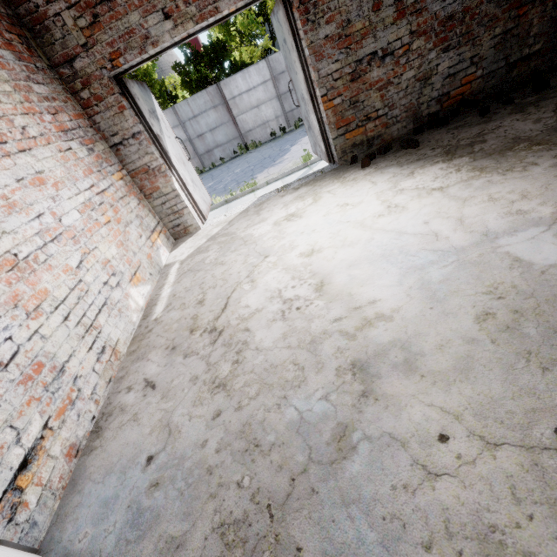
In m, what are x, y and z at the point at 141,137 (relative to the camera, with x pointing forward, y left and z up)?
(3.79, 1.86, 1.91)

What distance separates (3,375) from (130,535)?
3.72 ft

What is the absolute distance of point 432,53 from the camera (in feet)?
12.1

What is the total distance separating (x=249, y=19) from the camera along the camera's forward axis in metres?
18.9

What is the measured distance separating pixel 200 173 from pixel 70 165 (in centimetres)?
1565

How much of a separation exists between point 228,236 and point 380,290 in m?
2.46

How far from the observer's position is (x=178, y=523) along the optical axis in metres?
1.28

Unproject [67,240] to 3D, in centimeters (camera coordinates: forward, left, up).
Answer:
(245, 185, 33)

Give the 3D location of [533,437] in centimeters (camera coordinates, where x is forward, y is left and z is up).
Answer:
(103, -94, -59)

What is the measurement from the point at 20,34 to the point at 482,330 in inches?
196

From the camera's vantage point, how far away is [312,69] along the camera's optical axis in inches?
143

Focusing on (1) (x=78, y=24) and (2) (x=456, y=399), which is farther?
(1) (x=78, y=24)

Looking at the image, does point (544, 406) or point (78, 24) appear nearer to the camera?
point (544, 406)

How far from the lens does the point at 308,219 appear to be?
3.25 m

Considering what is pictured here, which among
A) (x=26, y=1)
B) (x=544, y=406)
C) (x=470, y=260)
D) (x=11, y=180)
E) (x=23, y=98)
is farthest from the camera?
(x=26, y=1)

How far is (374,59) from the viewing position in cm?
365

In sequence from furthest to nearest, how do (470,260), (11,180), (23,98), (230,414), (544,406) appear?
(23,98) > (11,180) > (470,260) > (230,414) > (544,406)

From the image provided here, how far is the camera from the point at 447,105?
159 inches

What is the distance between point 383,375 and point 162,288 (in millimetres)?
2752

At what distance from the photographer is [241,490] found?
50.4 inches

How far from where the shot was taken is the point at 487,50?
375 centimetres

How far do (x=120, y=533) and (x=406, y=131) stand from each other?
519 cm
